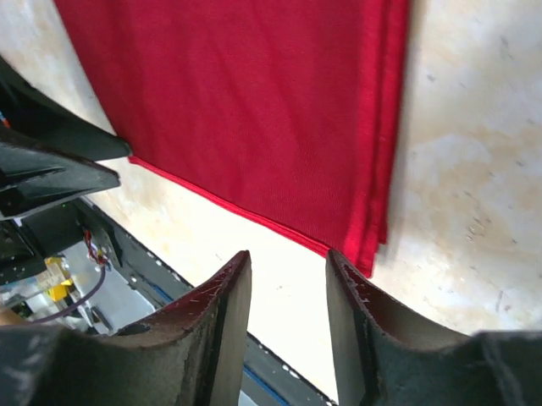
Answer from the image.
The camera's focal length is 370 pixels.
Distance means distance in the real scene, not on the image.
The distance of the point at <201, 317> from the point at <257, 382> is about 13.0 inches.
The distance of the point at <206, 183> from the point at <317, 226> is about 3.7 inches.
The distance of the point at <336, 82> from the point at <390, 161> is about 1.5 inches.
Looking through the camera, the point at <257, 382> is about 14.6 inches away.
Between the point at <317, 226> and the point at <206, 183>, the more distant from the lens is the point at <206, 183>.
